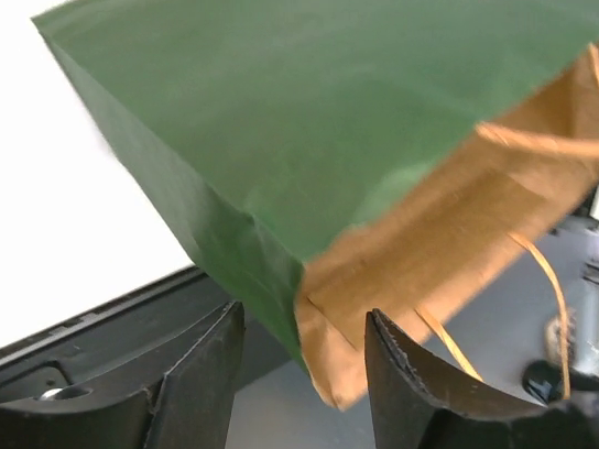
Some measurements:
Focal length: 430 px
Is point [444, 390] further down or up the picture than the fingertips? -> Point [444, 390] is further down in the picture.
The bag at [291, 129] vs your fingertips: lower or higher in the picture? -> In the picture, the bag at [291, 129] appears higher than the fingertips.
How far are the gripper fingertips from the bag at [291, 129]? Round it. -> Estimated at 6cm.
